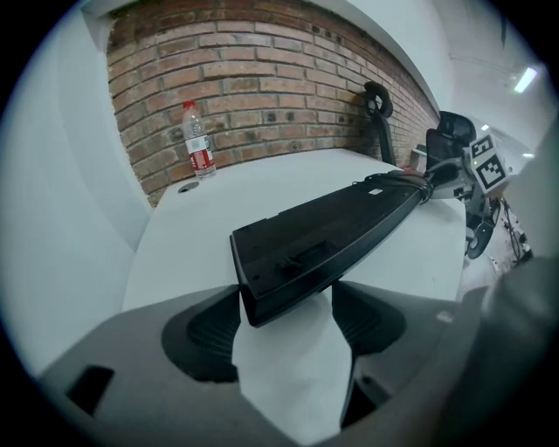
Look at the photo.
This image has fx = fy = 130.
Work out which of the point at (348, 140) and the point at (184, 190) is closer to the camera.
The point at (184, 190).
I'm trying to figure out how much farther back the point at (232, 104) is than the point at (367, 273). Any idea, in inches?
7.7 inches.
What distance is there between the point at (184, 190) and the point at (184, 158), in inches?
5.2 inches.
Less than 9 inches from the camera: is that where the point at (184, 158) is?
No.
